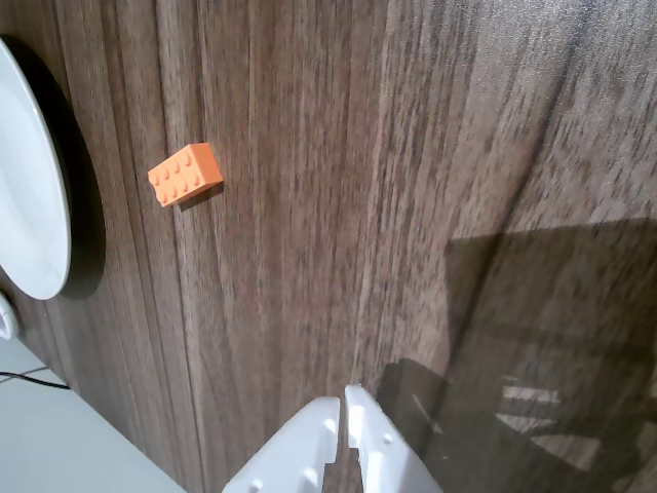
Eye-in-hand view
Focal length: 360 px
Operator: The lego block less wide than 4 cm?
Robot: yep
